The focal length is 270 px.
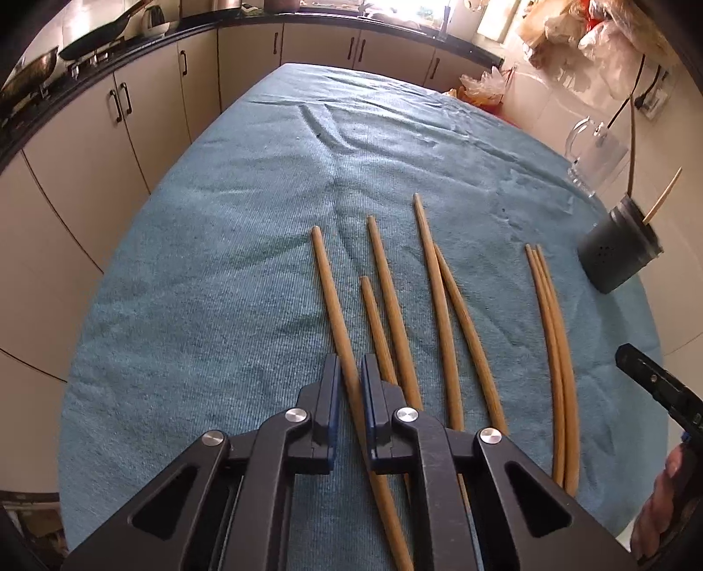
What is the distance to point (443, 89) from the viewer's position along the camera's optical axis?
103.7 cm

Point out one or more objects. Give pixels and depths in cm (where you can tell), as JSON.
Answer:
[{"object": "clear glass jug", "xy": [597, 154]}, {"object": "blue towel", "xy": [198, 272], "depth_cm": 13.6}, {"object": "dark perforated utensil holder", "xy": [615, 259]}]

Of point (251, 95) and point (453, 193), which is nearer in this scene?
point (453, 193)

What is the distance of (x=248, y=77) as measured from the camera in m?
1.02

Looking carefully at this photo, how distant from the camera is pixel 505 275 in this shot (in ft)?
0.60

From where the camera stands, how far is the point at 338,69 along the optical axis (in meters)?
0.37

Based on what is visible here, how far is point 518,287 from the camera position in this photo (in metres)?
0.18

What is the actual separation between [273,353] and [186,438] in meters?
0.06

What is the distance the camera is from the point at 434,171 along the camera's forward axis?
231 millimetres

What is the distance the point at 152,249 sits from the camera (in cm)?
13.6

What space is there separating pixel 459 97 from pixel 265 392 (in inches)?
53.23

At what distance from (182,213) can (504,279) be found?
0.24m

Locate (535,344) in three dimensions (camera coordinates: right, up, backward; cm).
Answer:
(13.4, -3.7, -15.9)

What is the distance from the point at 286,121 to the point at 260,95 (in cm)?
9.1

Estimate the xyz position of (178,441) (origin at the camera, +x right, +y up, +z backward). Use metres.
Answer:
(-0.080, -0.069, -0.094)

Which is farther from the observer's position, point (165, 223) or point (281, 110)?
point (281, 110)

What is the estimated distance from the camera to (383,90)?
1.098 feet

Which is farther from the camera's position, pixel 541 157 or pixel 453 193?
pixel 541 157
